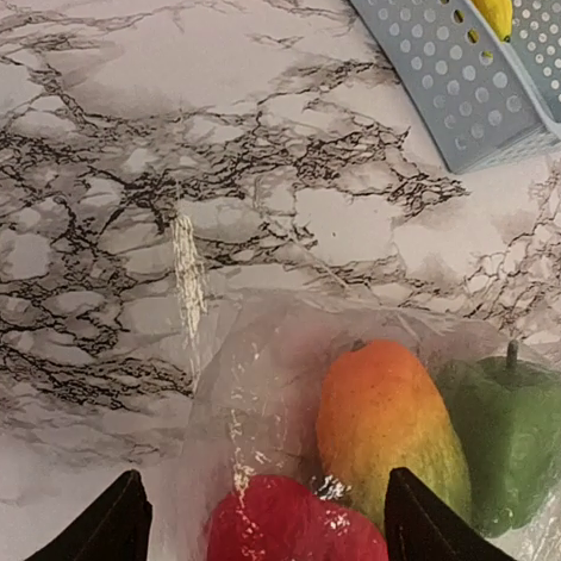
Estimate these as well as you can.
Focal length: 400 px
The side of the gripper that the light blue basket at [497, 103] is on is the right.
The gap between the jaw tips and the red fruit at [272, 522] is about 3.4 centimeters.
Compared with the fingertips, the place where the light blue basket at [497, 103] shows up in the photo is higher.
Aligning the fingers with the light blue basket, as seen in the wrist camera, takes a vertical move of 10.1 centimeters up.
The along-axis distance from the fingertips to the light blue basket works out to 13.6 centimeters.
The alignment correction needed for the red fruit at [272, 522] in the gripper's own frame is 0.2 centimeters right and 3.2 centimeters down.
